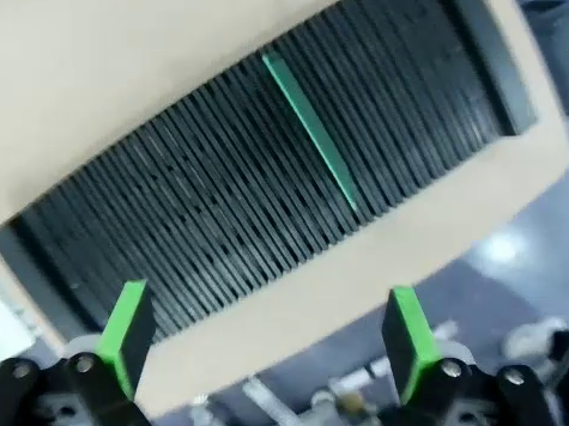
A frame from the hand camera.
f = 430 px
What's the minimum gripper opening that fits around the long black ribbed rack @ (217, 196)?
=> 17.4 centimeters
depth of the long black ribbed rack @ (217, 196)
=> 35.6 centimeters
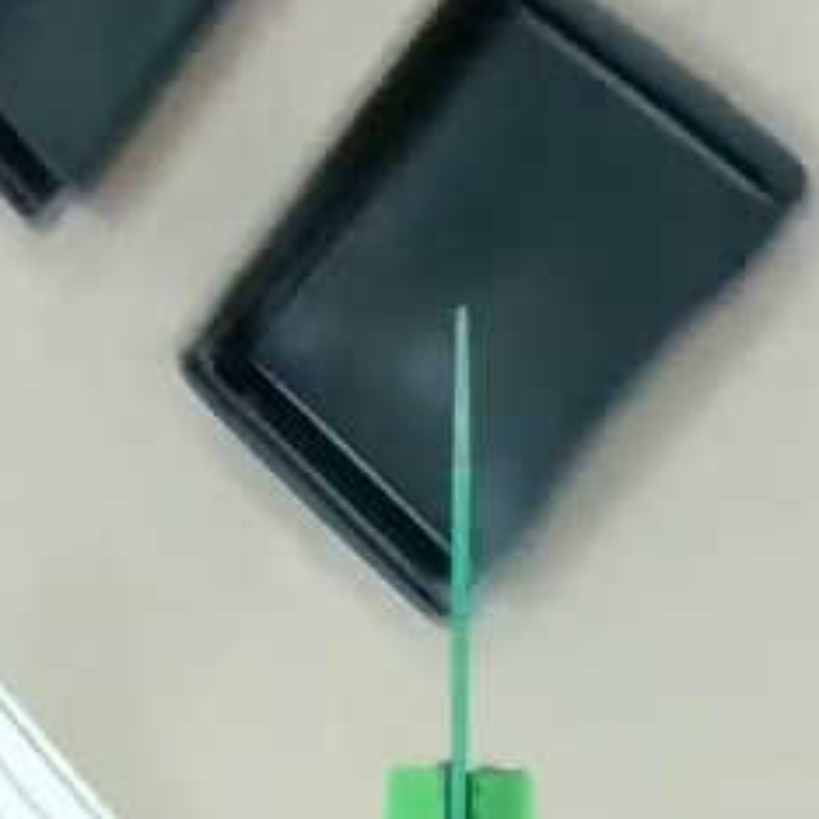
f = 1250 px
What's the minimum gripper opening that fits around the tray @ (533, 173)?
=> 12.9 centimeters
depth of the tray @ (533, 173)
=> 42.0 centimeters
